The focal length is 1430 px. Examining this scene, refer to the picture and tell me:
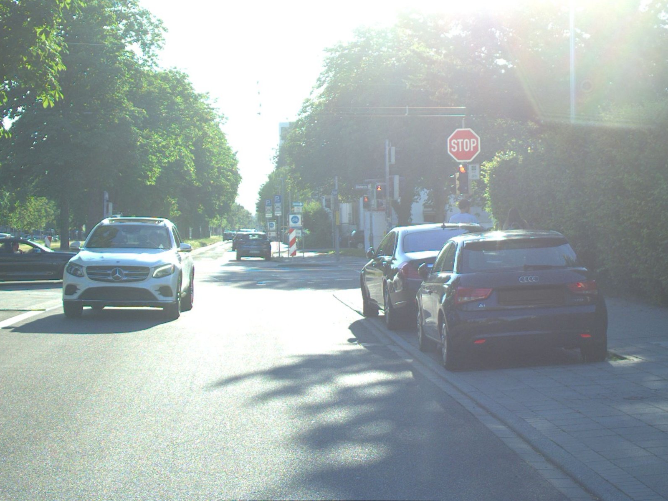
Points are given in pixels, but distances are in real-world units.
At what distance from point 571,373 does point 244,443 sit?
4971 millimetres

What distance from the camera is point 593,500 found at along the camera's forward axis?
26.4 feet

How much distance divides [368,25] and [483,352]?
6131cm

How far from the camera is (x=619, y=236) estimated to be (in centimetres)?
2451

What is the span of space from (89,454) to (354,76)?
6524cm

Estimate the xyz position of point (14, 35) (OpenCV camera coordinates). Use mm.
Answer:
(-6225, -4165, 27806)

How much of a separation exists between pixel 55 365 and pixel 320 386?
3.45 metres

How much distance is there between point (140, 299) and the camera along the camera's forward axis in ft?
76.2

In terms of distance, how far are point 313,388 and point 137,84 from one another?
63970 millimetres

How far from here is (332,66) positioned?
74261mm

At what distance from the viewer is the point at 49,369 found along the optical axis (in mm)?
15241

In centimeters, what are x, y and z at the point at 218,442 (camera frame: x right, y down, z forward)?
(-82, 135, 1014)

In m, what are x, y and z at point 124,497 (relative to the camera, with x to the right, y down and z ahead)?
(-1.19, 1.40, 8.13)

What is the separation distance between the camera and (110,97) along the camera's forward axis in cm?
6840

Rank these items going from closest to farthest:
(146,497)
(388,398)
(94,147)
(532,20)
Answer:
(146,497)
(388,398)
(532,20)
(94,147)

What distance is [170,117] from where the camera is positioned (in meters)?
74.6

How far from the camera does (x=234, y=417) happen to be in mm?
11464

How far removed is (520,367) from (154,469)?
6944 mm

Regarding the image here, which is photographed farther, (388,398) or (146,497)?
(388,398)

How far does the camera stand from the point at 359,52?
242 ft

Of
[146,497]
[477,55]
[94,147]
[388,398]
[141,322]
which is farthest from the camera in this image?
[94,147]

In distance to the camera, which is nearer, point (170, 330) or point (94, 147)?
point (170, 330)

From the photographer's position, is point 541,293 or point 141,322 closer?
point 541,293
